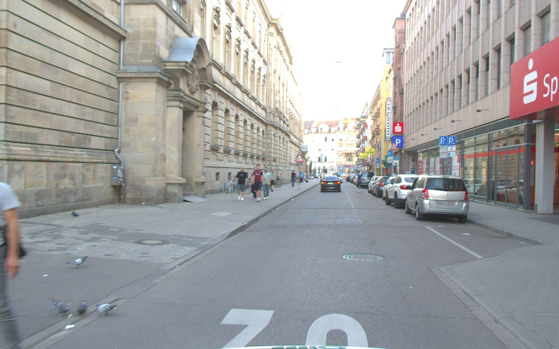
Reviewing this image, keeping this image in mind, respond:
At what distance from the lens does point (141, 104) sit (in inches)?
724

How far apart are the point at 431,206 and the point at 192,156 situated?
11625 mm

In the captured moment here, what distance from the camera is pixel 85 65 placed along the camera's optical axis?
16061 mm

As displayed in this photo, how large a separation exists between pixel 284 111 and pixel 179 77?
44786mm

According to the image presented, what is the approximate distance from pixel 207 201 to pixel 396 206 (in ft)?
29.5

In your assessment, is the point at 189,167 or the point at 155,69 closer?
the point at 155,69

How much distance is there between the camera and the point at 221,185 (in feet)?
101

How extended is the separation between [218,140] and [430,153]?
18.2 metres

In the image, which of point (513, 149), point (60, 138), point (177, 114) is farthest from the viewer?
point (513, 149)

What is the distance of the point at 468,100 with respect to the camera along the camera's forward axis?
2870 cm

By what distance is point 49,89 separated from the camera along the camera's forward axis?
46.1 ft

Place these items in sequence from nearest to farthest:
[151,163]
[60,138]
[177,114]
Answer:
[60,138]
[151,163]
[177,114]

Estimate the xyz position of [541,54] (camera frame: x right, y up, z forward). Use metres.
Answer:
(8.37, 3.64, 15.27)

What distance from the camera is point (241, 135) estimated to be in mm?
38265

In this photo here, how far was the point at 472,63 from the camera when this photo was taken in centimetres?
2705

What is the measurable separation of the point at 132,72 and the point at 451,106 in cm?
2069

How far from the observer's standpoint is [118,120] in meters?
18.5

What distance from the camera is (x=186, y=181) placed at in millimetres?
22653

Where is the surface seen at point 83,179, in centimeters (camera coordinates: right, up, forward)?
(-665, -26, 1554)

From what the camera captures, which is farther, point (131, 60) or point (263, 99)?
point (263, 99)

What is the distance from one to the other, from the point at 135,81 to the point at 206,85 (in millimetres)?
4922

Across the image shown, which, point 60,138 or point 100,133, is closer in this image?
point 60,138

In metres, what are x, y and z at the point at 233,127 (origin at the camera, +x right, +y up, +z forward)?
(-3.78, 3.14, 35.04)
